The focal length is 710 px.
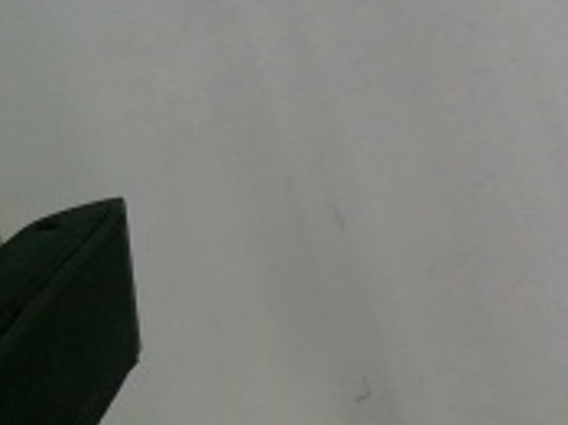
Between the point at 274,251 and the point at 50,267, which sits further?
the point at 274,251

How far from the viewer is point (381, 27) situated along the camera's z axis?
0.269m

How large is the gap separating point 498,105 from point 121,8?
14.7 centimetres

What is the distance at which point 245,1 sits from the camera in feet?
0.888

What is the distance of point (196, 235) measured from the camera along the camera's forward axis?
0.259 metres

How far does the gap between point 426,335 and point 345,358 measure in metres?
0.031

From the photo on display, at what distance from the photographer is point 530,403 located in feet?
0.819

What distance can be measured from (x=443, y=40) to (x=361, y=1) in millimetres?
35

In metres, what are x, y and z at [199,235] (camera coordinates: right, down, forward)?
(-0.029, 0.008, 0.259)

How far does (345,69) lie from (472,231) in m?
0.078

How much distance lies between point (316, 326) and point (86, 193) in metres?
0.095

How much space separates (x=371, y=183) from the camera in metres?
0.261

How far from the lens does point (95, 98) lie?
0.873 feet

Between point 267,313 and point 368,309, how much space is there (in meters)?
0.036

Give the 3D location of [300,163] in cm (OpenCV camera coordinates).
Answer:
(0.7, -1.8, 26.2)

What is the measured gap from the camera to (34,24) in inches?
10.62

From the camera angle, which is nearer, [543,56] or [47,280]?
[47,280]

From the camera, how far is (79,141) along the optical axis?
264 mm

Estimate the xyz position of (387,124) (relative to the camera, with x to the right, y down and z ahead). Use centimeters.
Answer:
(4.0, -3.3, 26.4)

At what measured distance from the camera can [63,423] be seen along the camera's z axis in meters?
0.080

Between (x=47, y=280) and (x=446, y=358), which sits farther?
(x=446, y=358)
